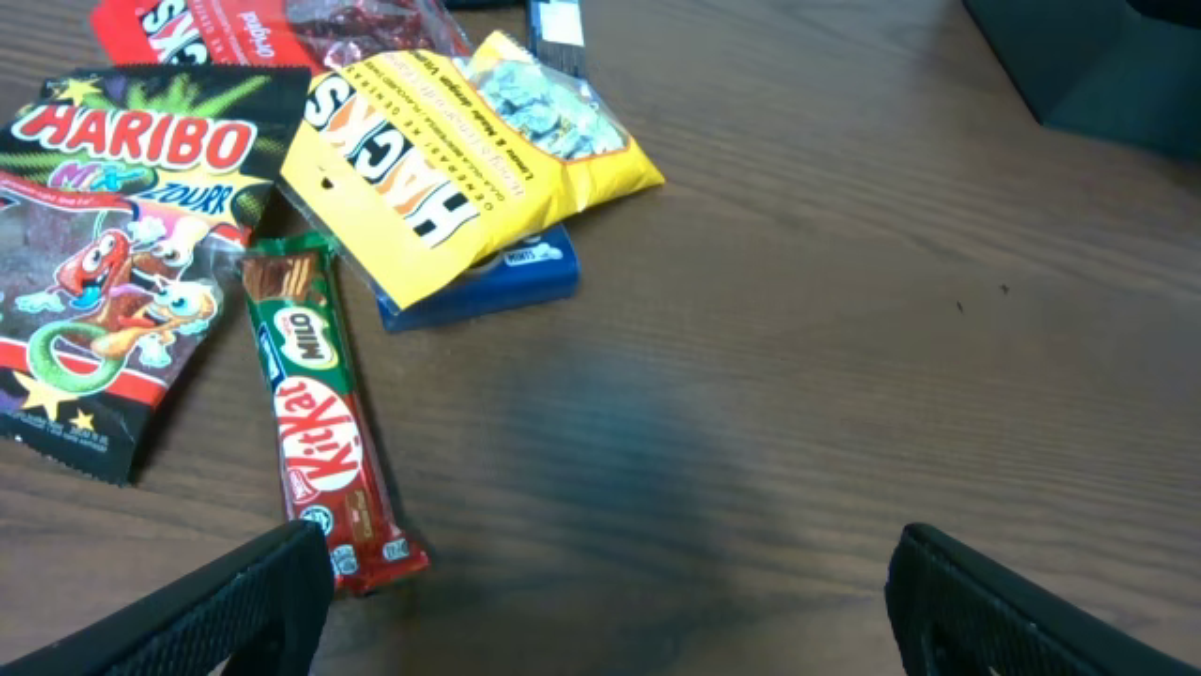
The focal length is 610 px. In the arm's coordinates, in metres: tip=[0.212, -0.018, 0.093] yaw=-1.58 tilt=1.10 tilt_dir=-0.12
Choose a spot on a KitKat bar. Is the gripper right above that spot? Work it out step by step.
KitKat bar: pixel (334, 496)
Where the gripper would land: (526, 661)
Error right in the picture ≈ -0.061 m
Error up in the picture ≈ 0.038 m
Picture right, in the arm's axes = (cos(yaw), sin(yaw)) = (cos(-1.58), sin(-1.58)) = (-0.009, -1.000)
Picture up, in the arm's axes = (-sin(yaw), cos(yaw)) = (1.000, -0.009)
Move = error right × picture right + error up × picture up = -0.061 × (-0.009, -1.000) + 0.038 × (1.000, -0.009) = (0.039, 0.061) m
Goal = tip + move = (0.212, -0.018) + (0.039, 0.061) = (0.251, 0.043) m
Distance to move = √(0.039² + 0.061²) = 0.072 m
Lined up (within 0.02 m)? 0.072 ≥ 0.02, so no
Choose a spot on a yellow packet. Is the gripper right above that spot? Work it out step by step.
Yellow packet: pixel (453, 153)
Where the gripper would land: (526, 661)
Error right in the picture ≈ -0.045 m
Error up in the picture ≈ 0.154 m
Picture right, in the arm's axes = (cos(yaw), sin(yaw)) = (cos(-1.58), sin(-1.58)) = (-0.009, -1.000)
Picture up, in the arm's axes = (-sin(yaw), cos(yaw)) = (1.000, -0.009)
Move = error right × picture right + error up × picture up = -0.045 × (-0.009, -1.000) + 0.154 × (1.000, -0.009) = (0.154, 0.044) m
Goal = tip + move = (0.212, -0.018) + (0.154, 0.044) = (0.366, 0.026) m
Distance to move = √(0.154² + 0.044²) = 0.160 m
Lined up (within 0.02 m)? 0.160 ≥ 0.02, so no
